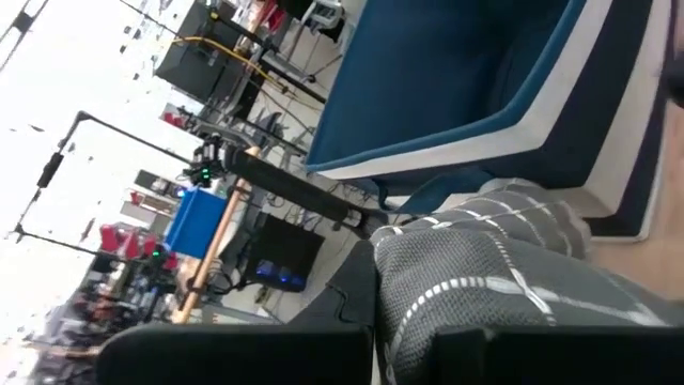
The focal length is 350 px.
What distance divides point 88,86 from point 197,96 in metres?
1.031

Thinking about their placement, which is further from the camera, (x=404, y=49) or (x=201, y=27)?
(x=201, y=27)

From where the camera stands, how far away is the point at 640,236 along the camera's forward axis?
1.066ft

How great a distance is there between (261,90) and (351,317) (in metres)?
3.001

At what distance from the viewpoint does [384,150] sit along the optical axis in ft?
0.867

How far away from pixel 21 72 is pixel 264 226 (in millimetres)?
2161

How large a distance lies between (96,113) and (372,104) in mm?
3236

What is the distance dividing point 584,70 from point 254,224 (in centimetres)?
265.8

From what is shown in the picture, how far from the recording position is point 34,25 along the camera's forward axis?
259.6cm

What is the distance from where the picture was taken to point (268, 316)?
311.9cm

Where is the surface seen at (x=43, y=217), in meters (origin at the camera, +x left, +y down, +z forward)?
(2.420, 0.172, 2.750)

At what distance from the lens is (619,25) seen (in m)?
0.222

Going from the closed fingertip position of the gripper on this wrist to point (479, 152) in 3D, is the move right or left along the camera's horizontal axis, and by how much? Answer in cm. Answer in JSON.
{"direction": "right", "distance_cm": 7.6}

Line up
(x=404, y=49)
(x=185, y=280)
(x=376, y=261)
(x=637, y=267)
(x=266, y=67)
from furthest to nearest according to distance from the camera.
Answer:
1. (x=266, y=67)
2. (x=185, y=280)
3. (x=404, y=49)
4. (x=637, y=267)
5. (x=376, y=261)

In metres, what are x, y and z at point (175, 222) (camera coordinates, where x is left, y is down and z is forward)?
(1.147, 0.181, 2.343)

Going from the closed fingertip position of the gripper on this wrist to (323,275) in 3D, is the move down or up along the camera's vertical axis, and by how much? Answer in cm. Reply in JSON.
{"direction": "down", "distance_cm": 58.7}

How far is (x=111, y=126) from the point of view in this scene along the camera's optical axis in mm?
2861

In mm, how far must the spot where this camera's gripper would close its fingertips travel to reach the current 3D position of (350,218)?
2146

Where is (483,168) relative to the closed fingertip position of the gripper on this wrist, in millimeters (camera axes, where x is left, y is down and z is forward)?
(-89, -39, 137)

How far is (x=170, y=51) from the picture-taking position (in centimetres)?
245.6

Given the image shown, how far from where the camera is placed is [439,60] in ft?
1.667

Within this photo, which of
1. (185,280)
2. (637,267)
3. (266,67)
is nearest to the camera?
(637,267)

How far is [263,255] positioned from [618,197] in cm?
256.6

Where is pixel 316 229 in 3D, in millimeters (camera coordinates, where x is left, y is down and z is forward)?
(244, 289, 3033)

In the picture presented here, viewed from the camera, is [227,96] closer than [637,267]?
No

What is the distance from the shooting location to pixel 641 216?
1.017 feet

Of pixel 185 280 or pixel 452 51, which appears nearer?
pixel 452 51
